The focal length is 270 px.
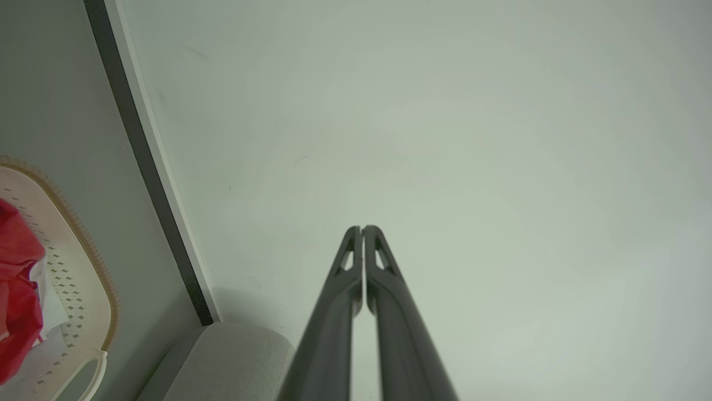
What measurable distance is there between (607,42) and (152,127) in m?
0.900

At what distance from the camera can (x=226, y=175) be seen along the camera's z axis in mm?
607

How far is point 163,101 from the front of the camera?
21.09 inches

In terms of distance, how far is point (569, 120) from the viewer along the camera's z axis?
0.537 meters

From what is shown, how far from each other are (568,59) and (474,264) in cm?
48.3

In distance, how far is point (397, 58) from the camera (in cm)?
49.5

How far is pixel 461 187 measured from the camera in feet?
1.999

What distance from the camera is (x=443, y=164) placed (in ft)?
1.922

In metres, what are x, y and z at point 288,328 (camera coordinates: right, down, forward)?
(-0.210, 0.353, 0.829)

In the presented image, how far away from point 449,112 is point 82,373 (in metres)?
0.838

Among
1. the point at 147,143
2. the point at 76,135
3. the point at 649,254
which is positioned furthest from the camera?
the point at 649,254

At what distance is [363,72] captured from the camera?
50.6cm

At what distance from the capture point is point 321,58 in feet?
1.632

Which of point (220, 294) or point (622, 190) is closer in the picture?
point (622, 190)

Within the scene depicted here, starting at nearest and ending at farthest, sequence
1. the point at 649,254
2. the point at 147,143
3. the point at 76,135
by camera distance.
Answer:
the point at 76,135
the point at 147,143
the point at 649,254

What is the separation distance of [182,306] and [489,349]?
92.8 centimetres

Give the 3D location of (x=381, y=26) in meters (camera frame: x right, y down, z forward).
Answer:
(0.043, -0.331, 0.473)

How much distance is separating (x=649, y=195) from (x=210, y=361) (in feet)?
3.629

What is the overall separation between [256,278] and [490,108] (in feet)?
2.286

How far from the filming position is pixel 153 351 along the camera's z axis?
2.079 ft

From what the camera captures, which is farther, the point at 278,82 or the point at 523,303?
the point at 523,303

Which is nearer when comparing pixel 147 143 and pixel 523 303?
pixel 147 143

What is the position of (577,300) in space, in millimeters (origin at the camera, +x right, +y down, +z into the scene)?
(629, 249, 754)
